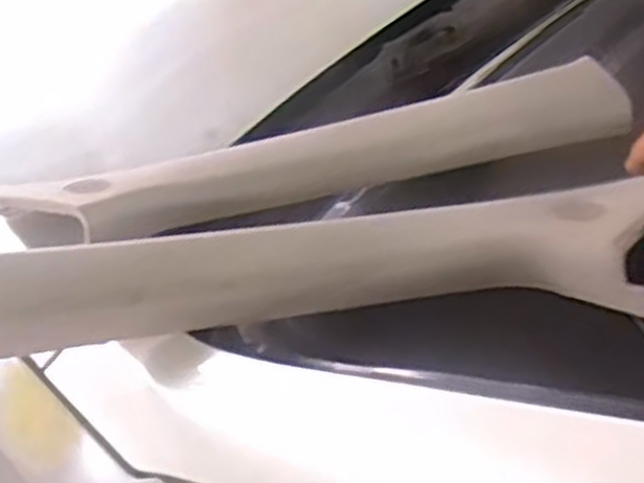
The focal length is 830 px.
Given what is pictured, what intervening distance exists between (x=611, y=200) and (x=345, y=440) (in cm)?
30.4

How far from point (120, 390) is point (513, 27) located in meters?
0.812

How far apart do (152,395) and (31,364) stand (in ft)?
0.545

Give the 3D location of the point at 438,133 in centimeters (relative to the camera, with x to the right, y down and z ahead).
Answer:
(10.8, -10.1, 78.0)

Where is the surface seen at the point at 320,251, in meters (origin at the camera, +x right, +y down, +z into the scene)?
(-0.001, 0.008, 0.638)

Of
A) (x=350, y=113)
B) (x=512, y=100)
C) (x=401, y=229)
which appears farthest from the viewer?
(x=350, y=113)

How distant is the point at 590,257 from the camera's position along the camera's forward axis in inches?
24.00

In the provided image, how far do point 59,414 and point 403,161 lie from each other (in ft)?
1.243

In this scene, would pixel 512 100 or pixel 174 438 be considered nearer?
pixel 174 438

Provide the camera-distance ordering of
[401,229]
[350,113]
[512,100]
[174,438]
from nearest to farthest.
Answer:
[174,438] < [401,229] < [512,100] < [350,113]

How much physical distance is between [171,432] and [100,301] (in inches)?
4.29

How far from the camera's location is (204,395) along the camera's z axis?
57.8cm

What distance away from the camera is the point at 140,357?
24.52 inches

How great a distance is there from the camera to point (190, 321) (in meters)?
0.620

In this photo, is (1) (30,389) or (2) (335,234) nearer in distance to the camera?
(2) (335,234)

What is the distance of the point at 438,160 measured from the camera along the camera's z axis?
0.782m

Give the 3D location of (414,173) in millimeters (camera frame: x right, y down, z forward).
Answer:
(86, -64, 784)

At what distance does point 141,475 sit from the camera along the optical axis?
623mm

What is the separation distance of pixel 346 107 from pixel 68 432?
54.8cm

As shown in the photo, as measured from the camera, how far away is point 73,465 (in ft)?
2.189

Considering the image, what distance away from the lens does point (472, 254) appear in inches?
25.07

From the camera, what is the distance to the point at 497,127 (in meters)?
0.777

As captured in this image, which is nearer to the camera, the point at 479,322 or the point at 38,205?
the point at 479,322
